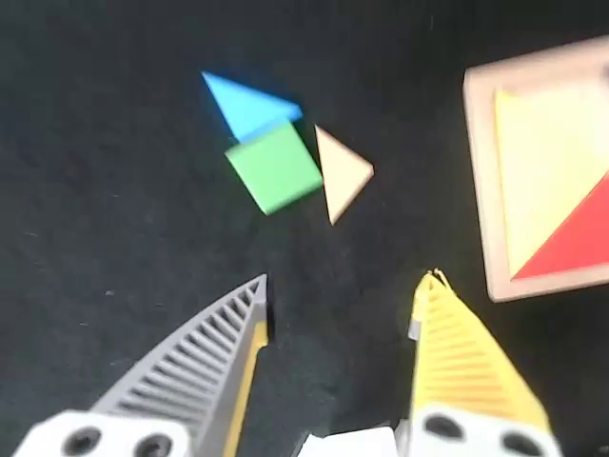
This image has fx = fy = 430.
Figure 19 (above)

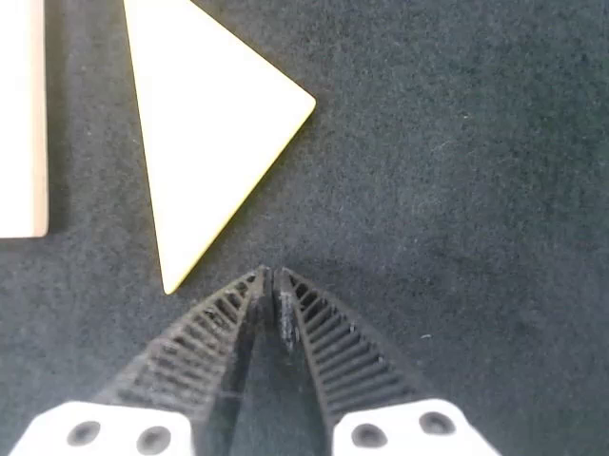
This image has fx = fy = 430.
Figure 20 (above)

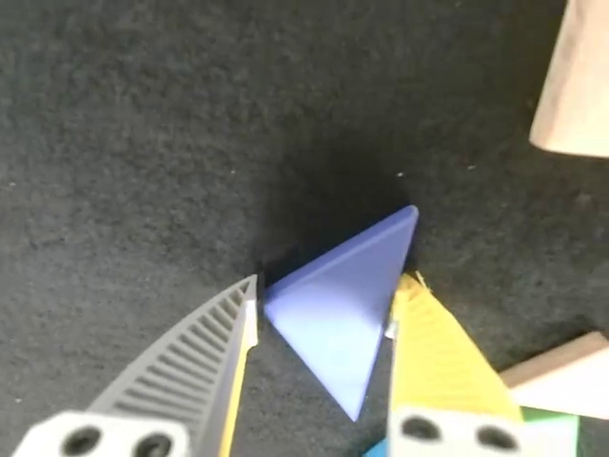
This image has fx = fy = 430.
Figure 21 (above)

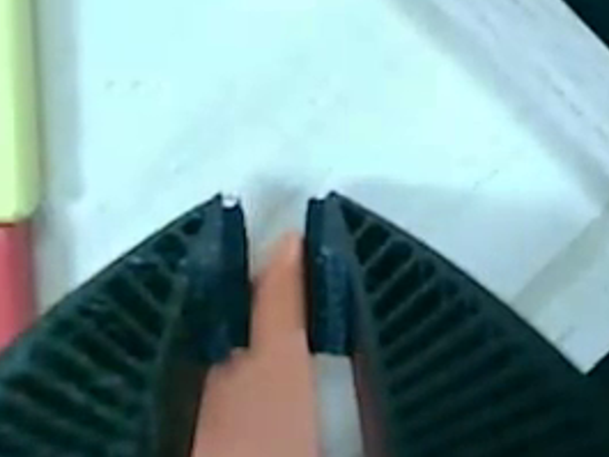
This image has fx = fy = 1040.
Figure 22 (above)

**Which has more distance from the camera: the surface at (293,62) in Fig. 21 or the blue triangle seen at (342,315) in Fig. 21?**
The blue triangle seen at (342,315) in Fig. 21.

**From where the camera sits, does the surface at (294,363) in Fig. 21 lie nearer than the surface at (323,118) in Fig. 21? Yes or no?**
No.

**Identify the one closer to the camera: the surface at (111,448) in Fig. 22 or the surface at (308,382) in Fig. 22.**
The surface at (111,448) in Fig. 22.

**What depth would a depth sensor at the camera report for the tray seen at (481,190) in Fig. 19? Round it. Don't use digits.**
Eight inches.

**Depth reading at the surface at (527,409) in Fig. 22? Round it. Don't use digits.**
Four inches.

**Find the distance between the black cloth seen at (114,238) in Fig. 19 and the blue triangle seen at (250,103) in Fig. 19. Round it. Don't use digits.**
Four inches.

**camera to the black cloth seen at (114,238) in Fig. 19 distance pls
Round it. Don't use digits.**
Nine inches.

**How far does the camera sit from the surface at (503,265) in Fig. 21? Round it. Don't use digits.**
Four inches.

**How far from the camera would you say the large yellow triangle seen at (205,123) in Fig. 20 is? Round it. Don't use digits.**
Six inches.

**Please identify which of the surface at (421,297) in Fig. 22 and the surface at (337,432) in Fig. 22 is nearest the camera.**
The surface at (421,297) in Fig. 22.

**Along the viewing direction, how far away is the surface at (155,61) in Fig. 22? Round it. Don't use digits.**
Five inches.

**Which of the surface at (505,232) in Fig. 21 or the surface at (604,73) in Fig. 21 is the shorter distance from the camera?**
The surface at (604,73) in Fig. 21.

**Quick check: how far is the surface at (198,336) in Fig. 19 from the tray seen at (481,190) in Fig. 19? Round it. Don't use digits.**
Six inches.

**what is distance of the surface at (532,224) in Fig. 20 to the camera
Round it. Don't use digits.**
Six inches.

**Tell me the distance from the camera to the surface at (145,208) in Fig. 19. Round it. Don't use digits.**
Nine inches.

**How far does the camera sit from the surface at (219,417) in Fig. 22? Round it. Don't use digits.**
Six inches.

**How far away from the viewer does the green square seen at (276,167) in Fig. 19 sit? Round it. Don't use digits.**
Eight inches.

